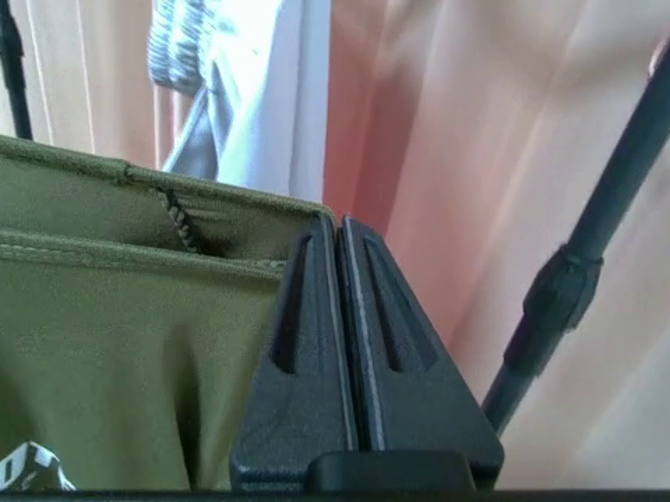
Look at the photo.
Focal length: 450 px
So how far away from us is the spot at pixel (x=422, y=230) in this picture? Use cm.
52cm
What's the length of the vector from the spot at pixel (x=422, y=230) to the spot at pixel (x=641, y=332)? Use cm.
24cm
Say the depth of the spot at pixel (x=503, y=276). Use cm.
51cm
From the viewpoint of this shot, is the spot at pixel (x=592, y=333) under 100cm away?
yep
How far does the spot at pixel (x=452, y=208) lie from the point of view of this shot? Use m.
0.50m
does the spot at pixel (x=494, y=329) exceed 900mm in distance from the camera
nope
